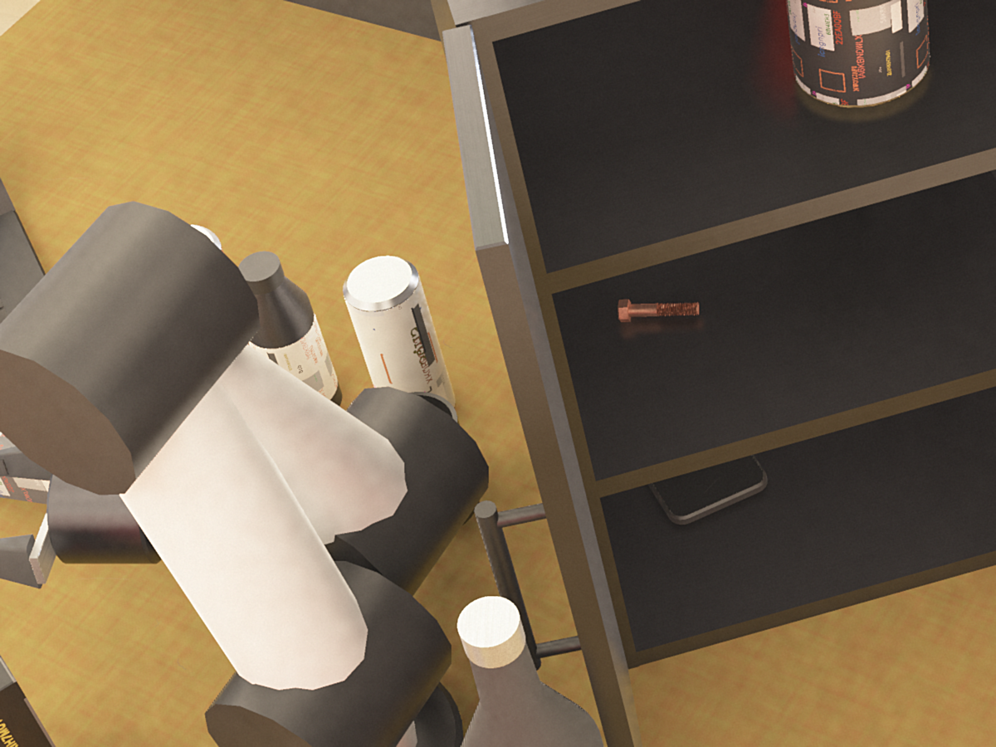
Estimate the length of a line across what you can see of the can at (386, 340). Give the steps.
Physical span ≈ 5.2 cm
Endpoints: (361, 348), (433, 326)
Span in the image = sqrt((433 - 361)^2 + (348 - 326)^2) = 75 px
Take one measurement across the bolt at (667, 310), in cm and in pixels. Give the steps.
Physical span ≈ 4.9 cm
Endpoints: (617, 310), (698, 310)
Span in the image = 698 - 617 = 81 px
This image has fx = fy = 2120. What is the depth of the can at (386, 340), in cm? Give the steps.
Depth = focal length * physical span / span in the image = 2120 * 5.2 / 75 = 147.0 cm
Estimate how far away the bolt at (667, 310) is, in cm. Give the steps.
Depth = focal length * physical span / span in the image = 2120 * 4.9 / 81 = 128.2 cm
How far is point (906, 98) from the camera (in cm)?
114.8
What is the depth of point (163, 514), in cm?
112.0
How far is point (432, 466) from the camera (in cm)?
130.6
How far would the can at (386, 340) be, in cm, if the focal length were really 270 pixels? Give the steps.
Depth = focal length * physical span / span in the image = 270 * 5.2 / 75 = 18.7 cm
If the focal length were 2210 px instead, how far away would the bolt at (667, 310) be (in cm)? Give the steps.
Depth = focal length * physical span / span in the image = 2210 * 4.9 / 81 = 133.7 cm
